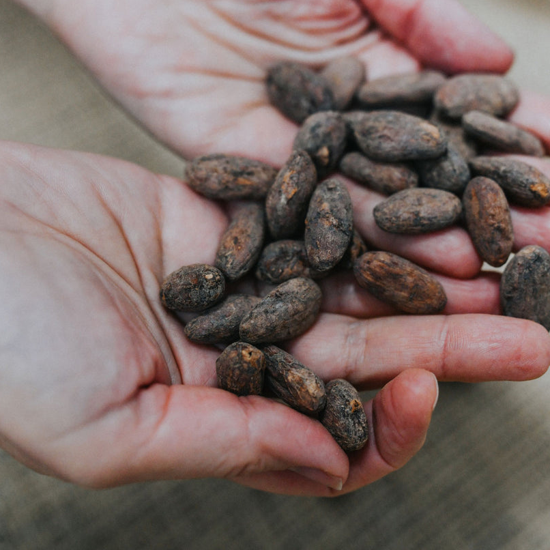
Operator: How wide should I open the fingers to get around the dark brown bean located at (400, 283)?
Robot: 11 millimetres.
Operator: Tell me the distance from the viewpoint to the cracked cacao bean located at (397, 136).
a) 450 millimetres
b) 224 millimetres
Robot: b
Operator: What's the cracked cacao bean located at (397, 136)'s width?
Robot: 13 millimetres.
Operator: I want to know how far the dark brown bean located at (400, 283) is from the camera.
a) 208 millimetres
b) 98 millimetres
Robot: a
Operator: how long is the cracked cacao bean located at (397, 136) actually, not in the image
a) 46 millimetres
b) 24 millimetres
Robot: b
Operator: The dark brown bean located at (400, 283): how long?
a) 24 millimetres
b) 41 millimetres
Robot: a
